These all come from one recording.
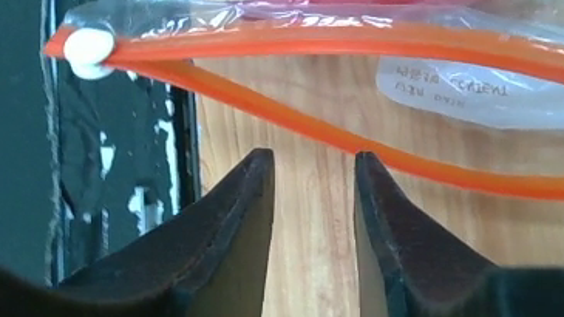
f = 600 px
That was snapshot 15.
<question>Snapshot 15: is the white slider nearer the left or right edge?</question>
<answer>left</answer>
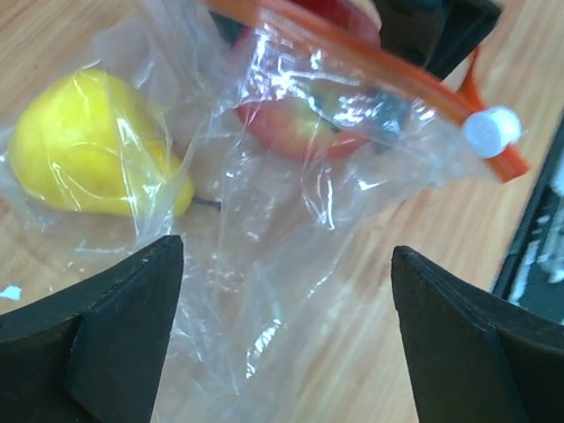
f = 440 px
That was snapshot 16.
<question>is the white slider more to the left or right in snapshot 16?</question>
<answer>right</answer>
